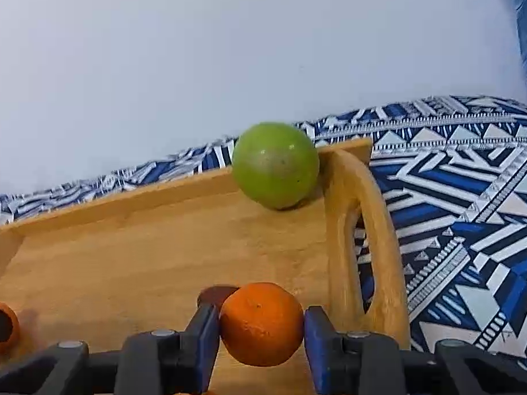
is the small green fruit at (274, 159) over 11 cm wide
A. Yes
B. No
B
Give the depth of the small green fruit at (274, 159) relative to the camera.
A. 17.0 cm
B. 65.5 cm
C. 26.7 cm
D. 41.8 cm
C
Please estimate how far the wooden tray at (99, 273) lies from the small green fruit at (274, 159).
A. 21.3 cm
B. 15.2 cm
B
